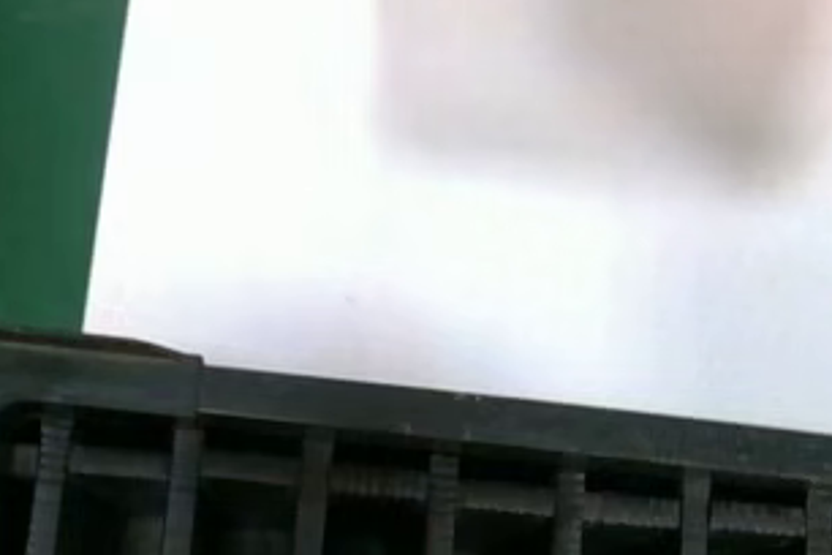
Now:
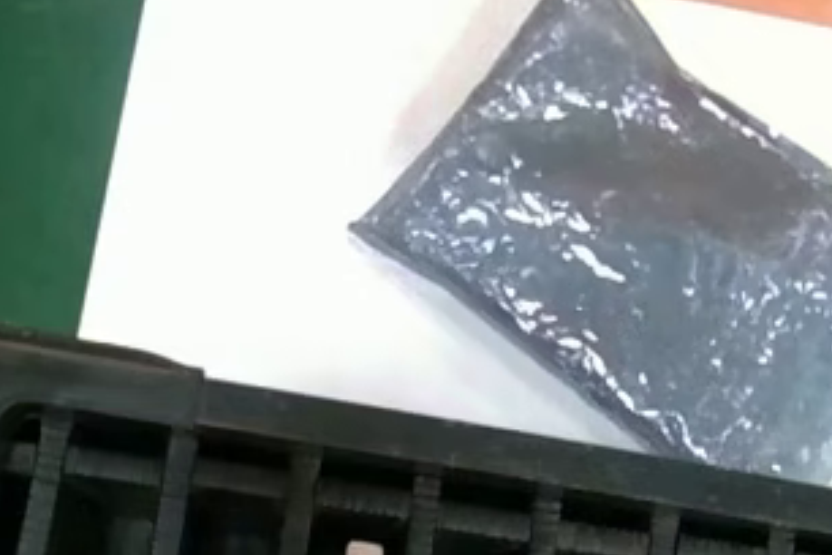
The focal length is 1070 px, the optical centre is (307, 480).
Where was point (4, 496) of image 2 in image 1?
[8, 501]
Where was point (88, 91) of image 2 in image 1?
[90, 98]
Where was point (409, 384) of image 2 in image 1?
[422, 364]
